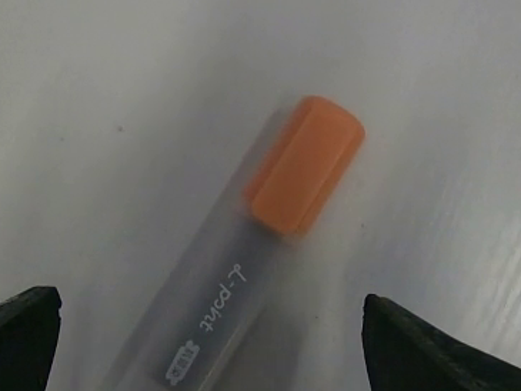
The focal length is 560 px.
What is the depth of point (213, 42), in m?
0.182
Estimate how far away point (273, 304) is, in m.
0.172
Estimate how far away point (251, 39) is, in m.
0.183
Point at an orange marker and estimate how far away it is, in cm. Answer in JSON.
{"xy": [174, 357], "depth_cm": 16.6}
